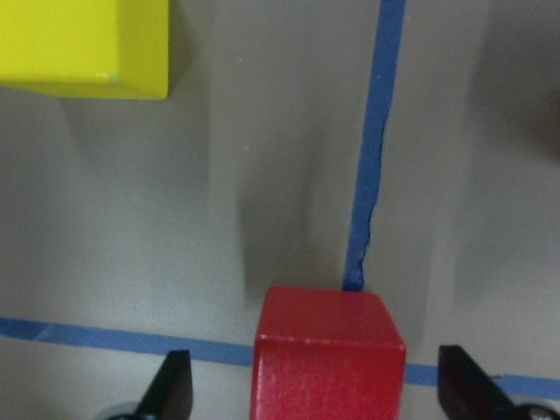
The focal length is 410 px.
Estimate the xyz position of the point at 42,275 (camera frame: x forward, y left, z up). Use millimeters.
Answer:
(183, 108, -29)

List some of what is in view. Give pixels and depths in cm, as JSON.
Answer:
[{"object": "red block", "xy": [327, 355], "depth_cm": 13.1}]

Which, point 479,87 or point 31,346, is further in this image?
point 31,346

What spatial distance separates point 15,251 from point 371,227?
0.16m

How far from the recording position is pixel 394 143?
0.545 ft

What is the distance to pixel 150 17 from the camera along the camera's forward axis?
141 mm

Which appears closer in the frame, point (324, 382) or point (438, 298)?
point (324, 382)

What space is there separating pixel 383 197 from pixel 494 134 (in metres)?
0.05

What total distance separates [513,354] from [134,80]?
188 mm

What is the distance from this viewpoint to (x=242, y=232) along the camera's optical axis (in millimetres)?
175

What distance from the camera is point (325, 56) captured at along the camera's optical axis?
0.16m

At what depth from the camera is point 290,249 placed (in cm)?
17.5

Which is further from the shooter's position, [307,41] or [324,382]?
[307,41]

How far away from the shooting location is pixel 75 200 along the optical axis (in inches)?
6.95

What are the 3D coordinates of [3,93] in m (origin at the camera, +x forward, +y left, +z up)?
(0.171, 0.118, 0.049)

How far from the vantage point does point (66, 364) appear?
18.9 cm

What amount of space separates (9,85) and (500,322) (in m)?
0.21

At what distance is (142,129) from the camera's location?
170 millimetres
